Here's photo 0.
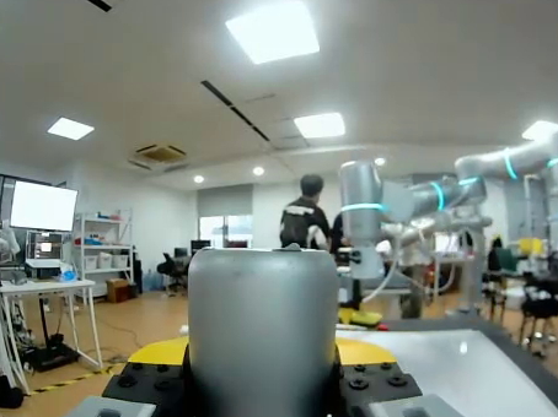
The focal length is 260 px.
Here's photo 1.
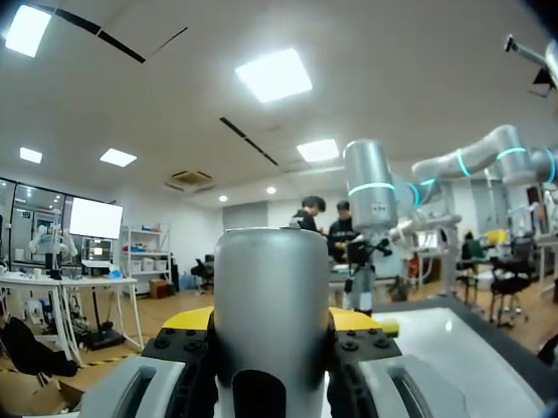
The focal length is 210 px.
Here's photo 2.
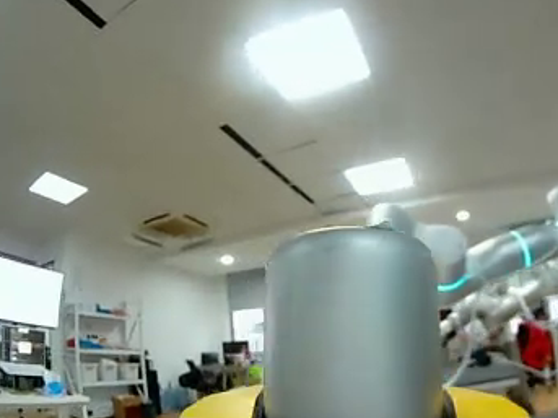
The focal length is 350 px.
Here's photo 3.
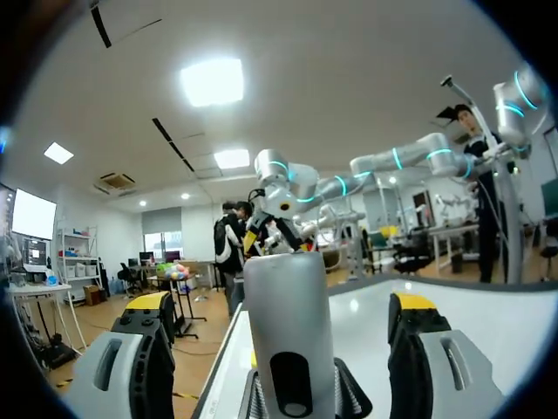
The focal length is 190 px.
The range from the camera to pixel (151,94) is 4.3 feet.
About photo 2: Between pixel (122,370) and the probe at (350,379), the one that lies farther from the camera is pixel (122,370).
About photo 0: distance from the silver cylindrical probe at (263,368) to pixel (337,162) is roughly 15.6 feet
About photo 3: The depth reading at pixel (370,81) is 5.3 feet.
